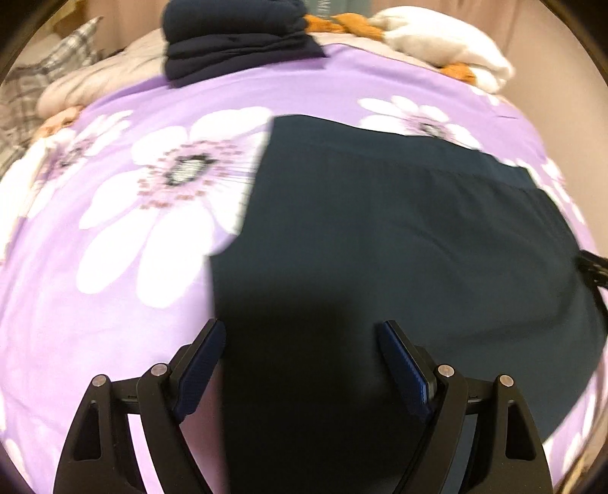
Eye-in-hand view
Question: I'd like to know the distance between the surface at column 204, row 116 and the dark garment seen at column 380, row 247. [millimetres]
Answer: 266

